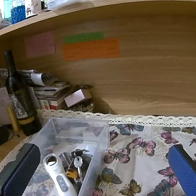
The photo places point (91, 192) at a depth of 24.1 cm.
The camera sees the keys at (77, 162) at a depth of 29.2 cm.
The straight-line distance between point (131, 104) and the keys at (77, 162) is 30.5 cm.
Between point (131, 104) and point (175, 137), the one that comes first in depth is point (175, 137).
Point (93, 193) sits 25.6 cm from the camera.
When point (181, 150) and point (94, 134) are compared by camera distance, the farther is point (94, 134).
From where the picture was taken, point (49, 177) is about 29.8 cm away.
